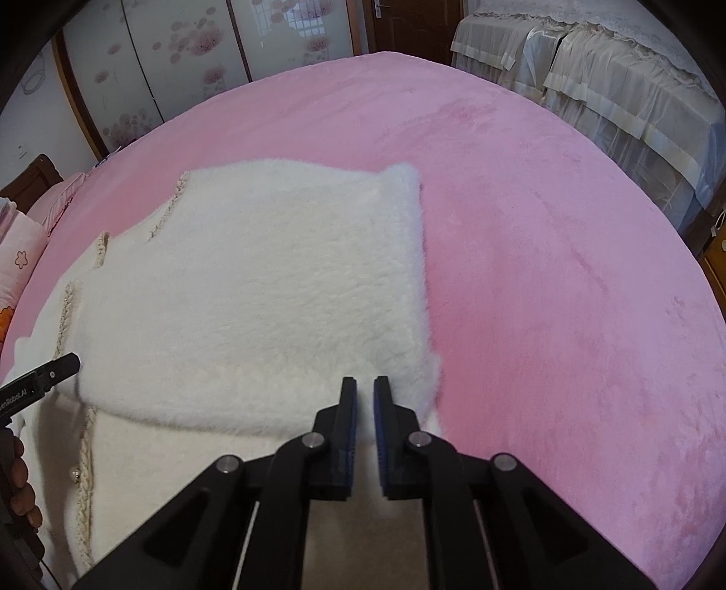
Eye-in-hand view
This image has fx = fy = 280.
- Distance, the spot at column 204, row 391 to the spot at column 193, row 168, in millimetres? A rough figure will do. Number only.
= 360
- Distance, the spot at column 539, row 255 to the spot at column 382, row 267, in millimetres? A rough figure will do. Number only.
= 105
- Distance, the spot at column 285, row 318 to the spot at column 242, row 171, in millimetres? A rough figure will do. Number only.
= 185
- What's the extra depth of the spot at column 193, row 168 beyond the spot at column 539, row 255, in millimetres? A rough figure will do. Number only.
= 163
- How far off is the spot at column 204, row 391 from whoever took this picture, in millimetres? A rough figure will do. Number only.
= 130
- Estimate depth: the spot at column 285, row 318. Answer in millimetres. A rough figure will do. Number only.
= 145
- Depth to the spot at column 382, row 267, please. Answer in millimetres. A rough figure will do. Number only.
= 148
